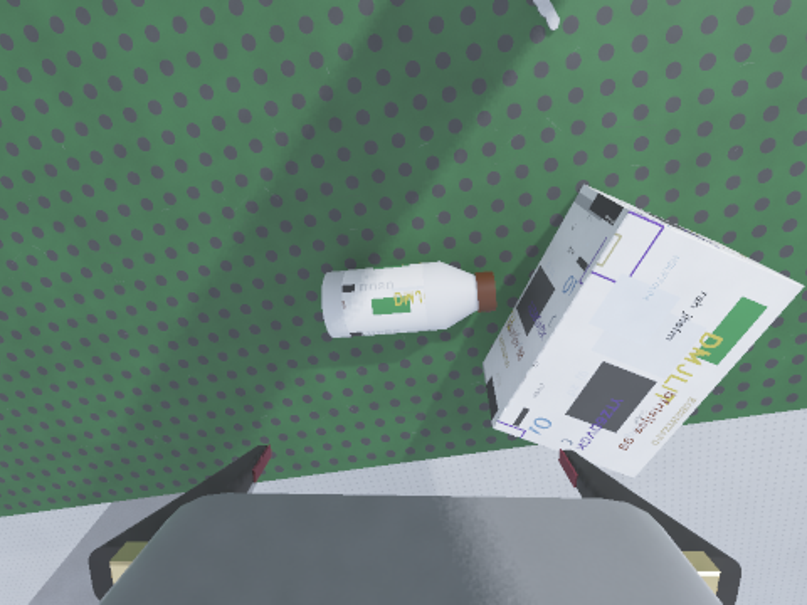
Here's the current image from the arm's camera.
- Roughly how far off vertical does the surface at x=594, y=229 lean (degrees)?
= 0
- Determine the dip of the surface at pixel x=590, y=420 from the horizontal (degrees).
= 0
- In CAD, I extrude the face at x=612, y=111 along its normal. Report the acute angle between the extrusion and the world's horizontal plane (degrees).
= 90
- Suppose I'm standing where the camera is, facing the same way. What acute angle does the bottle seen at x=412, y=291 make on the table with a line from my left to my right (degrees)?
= 8
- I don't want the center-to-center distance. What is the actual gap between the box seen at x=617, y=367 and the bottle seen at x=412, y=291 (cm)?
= 2
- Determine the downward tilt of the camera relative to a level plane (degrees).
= 64
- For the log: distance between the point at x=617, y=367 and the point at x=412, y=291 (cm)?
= 14
